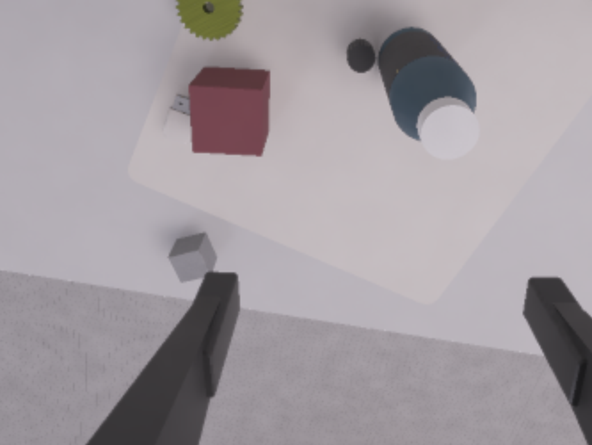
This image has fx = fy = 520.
Q1. How far does the hand have to reach forward to get level with the cube at column 230, row 111? Answer in cm. Format: JSON
A1. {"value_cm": 22.4}

Q2. Sideways distance, fingertips to the block at column 192, row 257? Answer in cm. Format: JSON Count left as positive.
A2. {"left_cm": 13.9}

Q3. Aligning with the gear at column 221, row 0. Lateral correction? Vertical correction? Answer in cm. Format: JSON Count left and down as positive.
A3. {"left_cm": 10.0, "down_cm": -6.8}

Q4. How far is the block at column 192, row 257 beyond where the jaws currently end, along the gripper axis? Answer in cm. Format: JSON
A4. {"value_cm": 25.7}

Q5. How big a vertical shift, in the gripper's frame, aims the gripper at the cap at column 360, row 56? Answer in cm. Format: JSON Positive means down.
A5. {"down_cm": -2.9}

Q6. What would it take, sideways and vertically, for the arm to point at the bottle at column 429, row 93? Answer in cm. Format: JSON Use signs: + is left and down.
A6. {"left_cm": -3.6, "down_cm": -2.7}

Q7. From the wrist cam's point of view, where is the point at column 335, row 315 relative to the gripper's aim, horizontally and vertically? Answer in cm. Format: JSON Count left and down as positive.
A7. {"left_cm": 1.5, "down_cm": 23.2}

